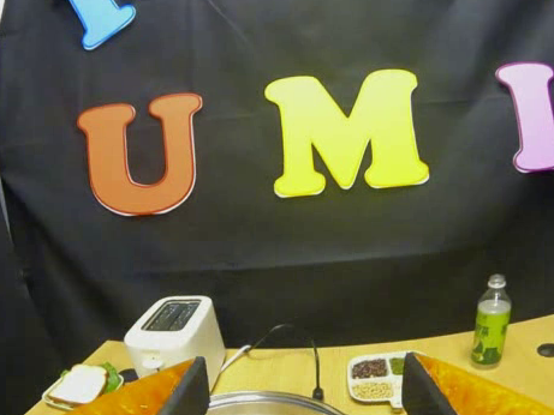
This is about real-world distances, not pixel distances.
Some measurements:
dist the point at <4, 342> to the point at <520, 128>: 138 centimeters
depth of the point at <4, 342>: 73 centimeters
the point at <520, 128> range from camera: 73 centimeters
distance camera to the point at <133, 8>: 78 centimeters
